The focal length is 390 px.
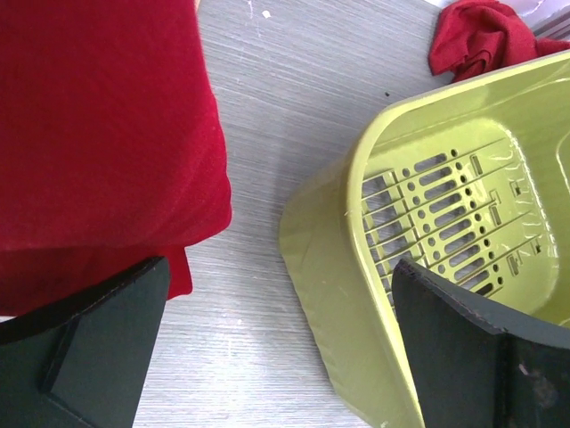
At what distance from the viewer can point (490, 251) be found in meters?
0.452

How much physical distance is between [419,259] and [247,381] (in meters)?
0.214

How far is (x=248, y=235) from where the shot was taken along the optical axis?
359 mm

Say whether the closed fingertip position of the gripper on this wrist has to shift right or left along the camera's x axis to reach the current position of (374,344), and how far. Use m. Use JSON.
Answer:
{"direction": "right", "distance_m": 0.056}

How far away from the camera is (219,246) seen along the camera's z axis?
34.6cm

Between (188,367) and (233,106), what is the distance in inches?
9.44

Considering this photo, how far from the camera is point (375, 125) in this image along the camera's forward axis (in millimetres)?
221

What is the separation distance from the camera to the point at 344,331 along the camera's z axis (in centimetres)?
26.5

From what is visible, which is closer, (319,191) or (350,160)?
(350,160)

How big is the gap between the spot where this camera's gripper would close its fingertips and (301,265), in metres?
0.154

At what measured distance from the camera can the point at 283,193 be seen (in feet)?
1.241

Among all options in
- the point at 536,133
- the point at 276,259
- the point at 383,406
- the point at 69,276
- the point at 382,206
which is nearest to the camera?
the point at 69,276

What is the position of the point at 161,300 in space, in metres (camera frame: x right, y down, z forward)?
(-0.046, 0.032, 0.142)

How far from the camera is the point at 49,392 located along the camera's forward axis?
0.245ft

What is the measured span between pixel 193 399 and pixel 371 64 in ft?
1.283

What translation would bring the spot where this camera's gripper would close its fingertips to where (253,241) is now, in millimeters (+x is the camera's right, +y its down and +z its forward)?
(-26, 5, 211)

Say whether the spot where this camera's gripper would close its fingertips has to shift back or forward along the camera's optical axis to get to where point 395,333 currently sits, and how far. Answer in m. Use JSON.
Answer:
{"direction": "forward", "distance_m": 0.058}

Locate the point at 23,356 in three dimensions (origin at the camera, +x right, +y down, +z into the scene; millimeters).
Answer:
(-46, 25, 67)

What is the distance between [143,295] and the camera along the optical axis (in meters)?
0.124

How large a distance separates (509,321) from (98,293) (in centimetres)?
10.1

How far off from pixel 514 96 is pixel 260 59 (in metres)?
0.274

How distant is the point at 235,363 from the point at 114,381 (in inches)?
9.94

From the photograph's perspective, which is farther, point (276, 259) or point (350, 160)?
point (276, 259)

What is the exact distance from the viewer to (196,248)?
1.109ft

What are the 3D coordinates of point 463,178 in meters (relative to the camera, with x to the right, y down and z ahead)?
(0.210, -0.041, 0.451)

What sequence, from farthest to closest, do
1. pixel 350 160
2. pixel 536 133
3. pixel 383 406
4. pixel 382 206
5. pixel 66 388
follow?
pixel 536 133
pixel 382 206
pixel 383 406
pixel 350 160
pixel 66 388

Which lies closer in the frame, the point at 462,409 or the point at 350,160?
the point at 462,409
